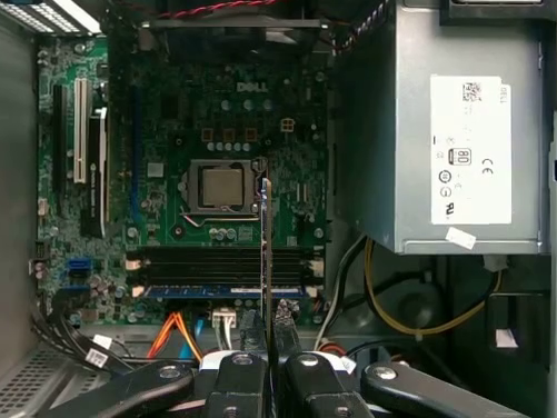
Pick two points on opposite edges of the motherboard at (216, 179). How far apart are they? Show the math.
Actual size ≈ 24.2 cm
Opposite edges: (39, 177), (327, 181)
Size in the image = √((327 - 39)² + (181 - 177)²) = 288 px
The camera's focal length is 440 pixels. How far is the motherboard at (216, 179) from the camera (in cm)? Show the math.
Depth = focal length · actual size / size in the image = 440 · 24.2 / 288 = 37.0 cm
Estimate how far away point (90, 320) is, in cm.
36.7
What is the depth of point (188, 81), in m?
0.371
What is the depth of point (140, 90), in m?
0.371
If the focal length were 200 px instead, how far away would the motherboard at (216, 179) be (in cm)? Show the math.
Depth = focal length · actual size / size in the image = 200 · 24.2 / 288 = 16.8 cm
